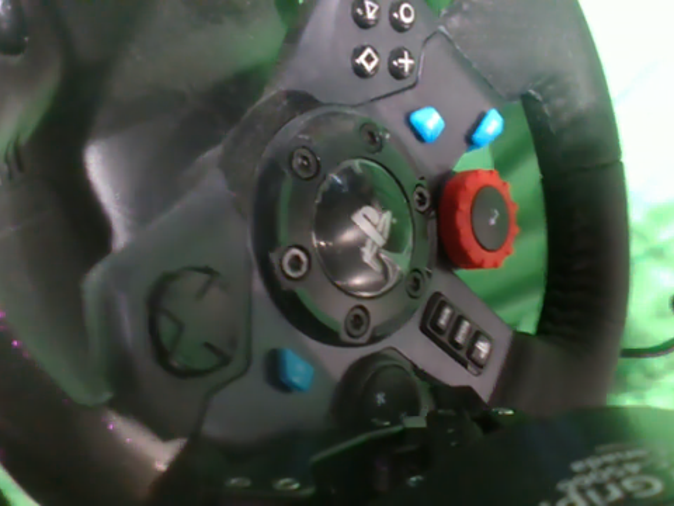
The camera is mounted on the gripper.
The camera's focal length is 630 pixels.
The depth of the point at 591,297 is 24.3 centimetres.
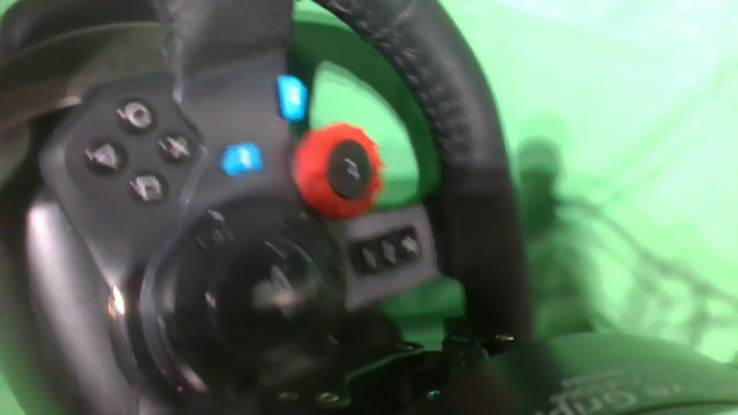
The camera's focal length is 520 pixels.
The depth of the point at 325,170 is 18.2 centimetres.
